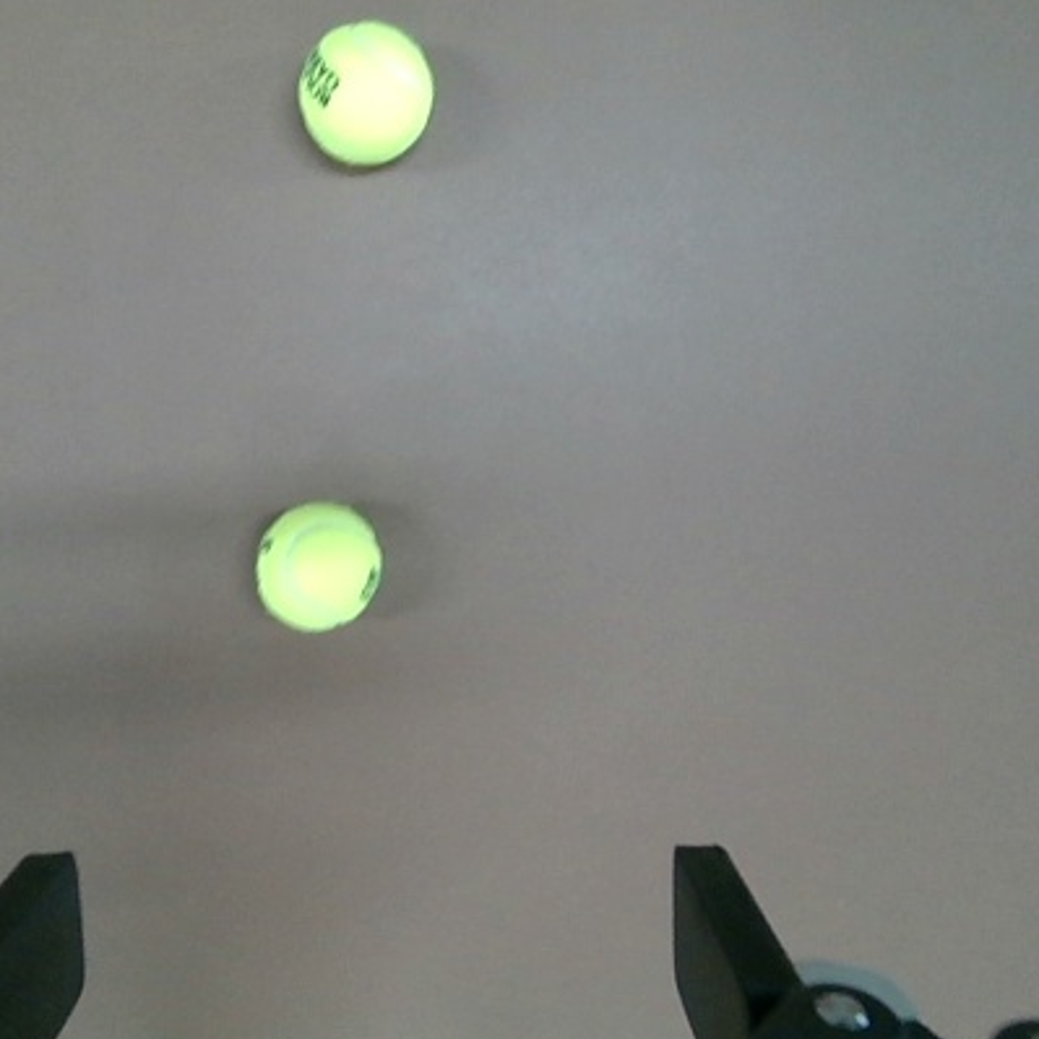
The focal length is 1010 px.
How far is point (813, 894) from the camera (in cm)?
62.2
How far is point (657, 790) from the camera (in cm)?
60.9
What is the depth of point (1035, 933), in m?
0.631
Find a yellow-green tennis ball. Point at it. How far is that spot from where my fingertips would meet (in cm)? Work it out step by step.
Where the fingertips would meet: at (377, 865), depth ~ 16.4 cm
Yellow-green tennis ball: at (365, 84), depth ~ 49.5 cm
Forward = object depth - fingertip depth = 49.5 - 16.4 = 33.1 cm
Right of the fingertips ~ -2.8 cm
Down from the fingertips ~ -26.4 cm
Straight-line distance = sqrt(forward**2 + right**2 + down**2) = sqrt(33.1**2 + (-2.8)**2 + (-26.4)**2) = 42.4 cm
